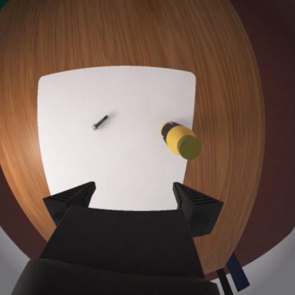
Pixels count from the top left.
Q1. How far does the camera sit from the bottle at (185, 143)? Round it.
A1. 6 inches.

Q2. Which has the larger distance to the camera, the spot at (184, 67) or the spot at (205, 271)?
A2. The spot at (205, 271).

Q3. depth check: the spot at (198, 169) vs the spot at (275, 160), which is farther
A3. The spot at (275, 160).

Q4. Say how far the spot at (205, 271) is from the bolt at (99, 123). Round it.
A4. 41 inches.

